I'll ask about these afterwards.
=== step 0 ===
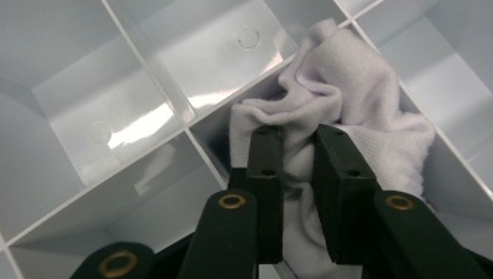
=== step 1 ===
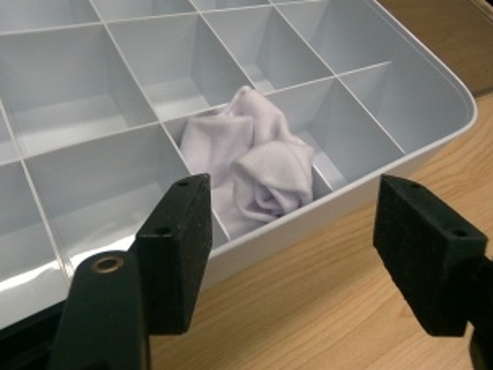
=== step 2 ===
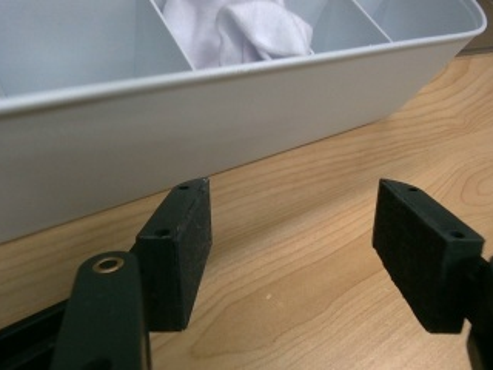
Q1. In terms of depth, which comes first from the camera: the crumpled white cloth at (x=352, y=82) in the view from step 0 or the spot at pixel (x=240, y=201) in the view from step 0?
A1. spot at pixel (x=240, y=201) in the view from step 0

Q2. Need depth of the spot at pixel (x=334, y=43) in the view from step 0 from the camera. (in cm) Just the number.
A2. 13.9

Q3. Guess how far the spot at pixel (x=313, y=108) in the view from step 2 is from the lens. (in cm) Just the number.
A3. 23.0

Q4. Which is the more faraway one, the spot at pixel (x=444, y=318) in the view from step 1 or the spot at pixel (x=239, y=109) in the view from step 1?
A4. spot at pixel (x=239, y=109) in the view from step 1

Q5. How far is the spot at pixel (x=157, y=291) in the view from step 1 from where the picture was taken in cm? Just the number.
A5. 7.6

